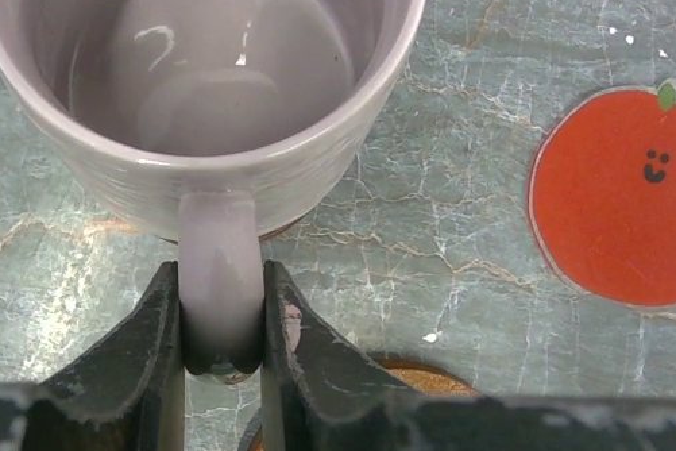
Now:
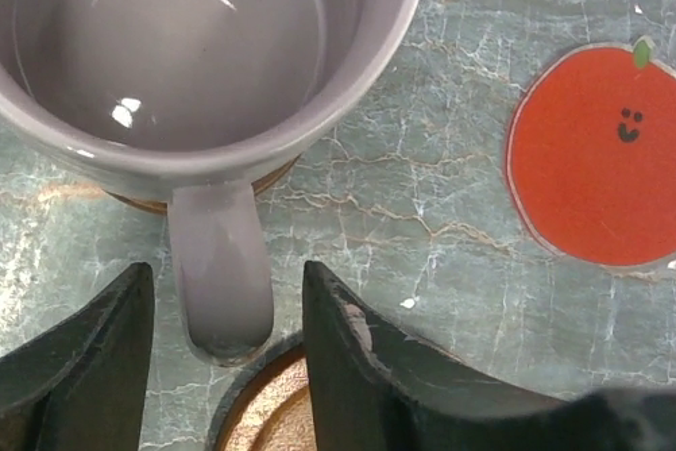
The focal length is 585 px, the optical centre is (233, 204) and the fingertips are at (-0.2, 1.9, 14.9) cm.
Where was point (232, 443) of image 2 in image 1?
out of view
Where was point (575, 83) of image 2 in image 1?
[597, 125]
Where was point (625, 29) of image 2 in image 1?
[649, 72]
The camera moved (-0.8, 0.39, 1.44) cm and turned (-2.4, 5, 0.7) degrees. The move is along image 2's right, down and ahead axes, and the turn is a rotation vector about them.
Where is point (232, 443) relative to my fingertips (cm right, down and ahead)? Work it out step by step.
Match in image 1: out of view, so can't triangulate
Estimated depth ≈ 19.2 cm
Right of the camera = (x − centre x) × depth ÷ focal length = (232 − 233) × 19.2 ÷ 585 = 0.0 cm
Down from the camera = (y − centre y) × depth ÷ focal length = (443 − 204) × 19.2 ÷ 585 = 7.8 cm
From the fingertips = (right, down, depth) − fingertips = (0.0, 7.8, 19.2) − (-0.2, 1.9, 14.9) = (0.2, 5.9, 4.3) cm
If I closed now, would that point be between the fingertips? no
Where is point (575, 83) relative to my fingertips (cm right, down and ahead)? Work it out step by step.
Match in image 1: (597, 125)
Lens distortion: small
Without the rotation = (597, 125) rotated by (2.4, -5, -0.7) degrees = (531, 100)
Shift in x = 531 − 575 = -44 px
Pixels from centre = 531 − 233 = 298 px
Depth = (focal length × move right − pixels from centre × move ahead) ÷ shift = (585 × (-0.8) − 298 × 1.44) ÷ (-44) = (-468 − 429.12) ÷ (-44) = -897.12 ÷ (-44) = 20.4 cm
Right of the camera ≈ 12.1 cm
Down from the camera ≈ -4.3 cm
From the fingertips = (right, down, depth) − fingertips = (12.1, -4.3, 20.4) − (-0.2, 1.9, 14.9) = (12.3, -6.2, 5.5) cm
If I closed now, would that point be between the fingertips? no
